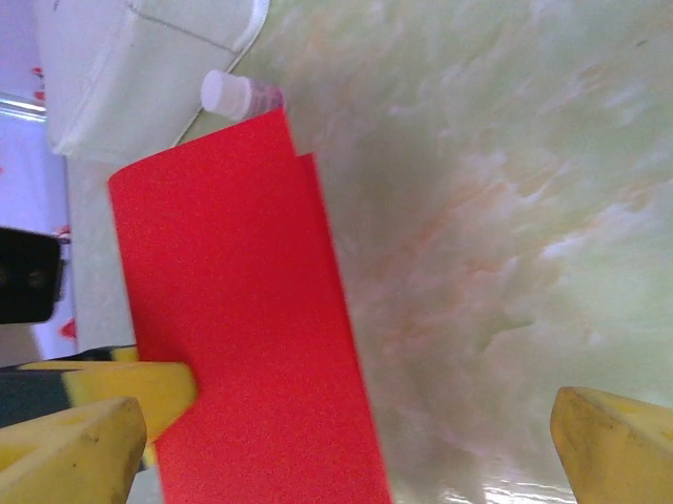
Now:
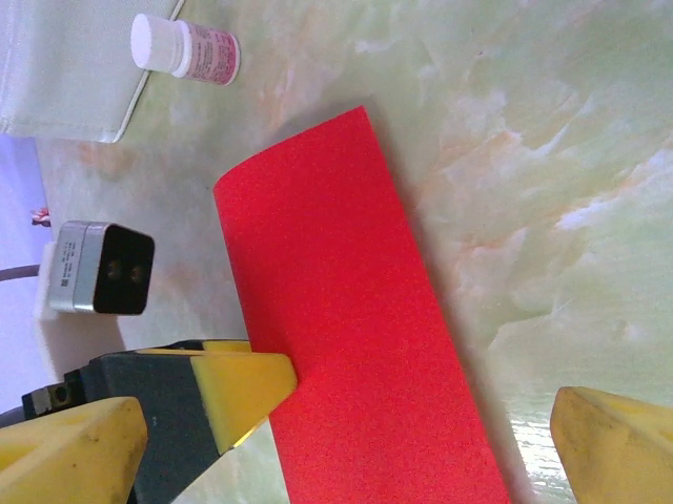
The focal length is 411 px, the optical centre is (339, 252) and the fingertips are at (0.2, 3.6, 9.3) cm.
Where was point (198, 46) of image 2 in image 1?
[256, 98]
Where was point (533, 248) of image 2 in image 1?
[522, 272]
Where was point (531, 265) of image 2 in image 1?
[520, 285]
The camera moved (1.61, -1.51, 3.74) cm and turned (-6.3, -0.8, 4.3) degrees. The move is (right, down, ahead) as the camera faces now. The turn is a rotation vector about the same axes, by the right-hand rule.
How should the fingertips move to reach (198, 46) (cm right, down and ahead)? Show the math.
Match in image 1: (256, 98)
Lens distortion: small
Without the rotation = (256, 98) rotated by (6.3, 0.8, -4.3) degrees = (245, 52)
Parallax in x = 245 − 198 = 47 px
Pixels from centre = 245 − 339 = -94 px
Depth = (focal length × move right − pixels from centre × move ahead) ÷ parallax = (411 × 1.61 − (-94) × 3.74) ÷ 47 = (661.71 − (-351.56)) ÷ 47 = 1013.27 ÷ 47 = 21.6 cm
Right of the camera ≈ -7.5 cm
Down from the camera ≈ -11.0 cm
Offset = (right, down, depth) − fingertips = (-7.5, -11.0, 21.6) − (0.2, 3.6, 9.3) = (-7.7, -14.6, 12.3) cm
Is that point where the fingertips would close? no
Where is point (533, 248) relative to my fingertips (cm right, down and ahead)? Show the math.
Match in image 1: (522, 272)
Lens distortion: small
Without the rotation = (522, 272) rotated by (6.3, 0.8, -4.3) degrees = (529, 213)
Parallax in y = 213 − 248 = -35 px
Pixels from centre = 213 − 252 = -39 px
Depth = (focal length × move down − pixels from centre × move ahead) ÷ parallax = (411 × (-1.51) − (-39) × 3.74) ÷ (-35) = (-620.61 − (-145.86)) ÷ (-35) = -474.75 ÷ (-35) = 13.6 cm
Right of the camera = (x − centre x) × depth ÷ focal length = (533 − 339) × 13.6 ÷ 411 = 6.4 cm
Down from the camera = (y − centre y) × depth ÷ focal length = (248 − 252) × 13.6 ÷ 411 = -0.1 cm
Offset = (right, down, depth) − fingertips = (6.4, -0.1, 13.6) − (0.2, 3.6, 9.3) = (6.2, -3.7, 4.3) cm
Is that point where the fingertips would close? no
